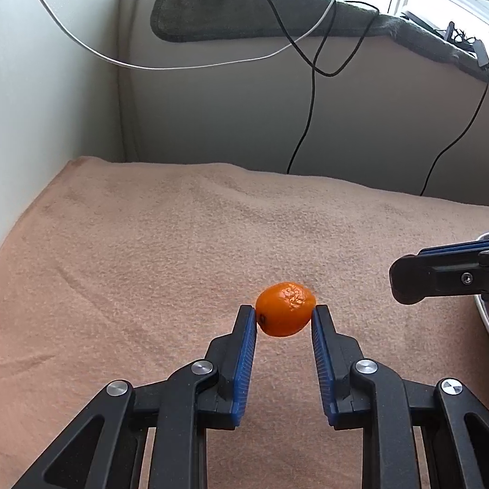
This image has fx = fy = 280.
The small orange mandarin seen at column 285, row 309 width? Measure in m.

0.025 meters

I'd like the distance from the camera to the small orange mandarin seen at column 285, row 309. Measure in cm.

11.7 centimeters

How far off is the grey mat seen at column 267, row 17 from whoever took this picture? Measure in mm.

268 millimeters

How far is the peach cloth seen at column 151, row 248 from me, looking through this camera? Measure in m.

0.182 meters

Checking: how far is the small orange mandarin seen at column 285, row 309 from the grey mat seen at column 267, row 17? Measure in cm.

33.8 centimeters

